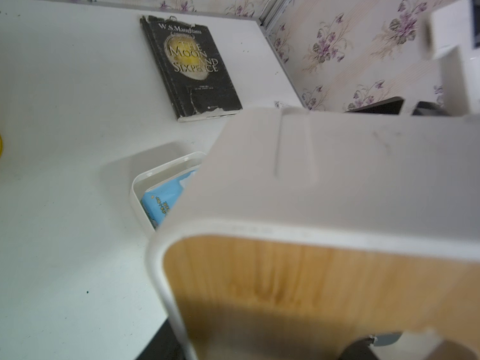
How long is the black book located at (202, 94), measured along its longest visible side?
around 234 millimetres
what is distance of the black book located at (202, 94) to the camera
around 448 millimetres
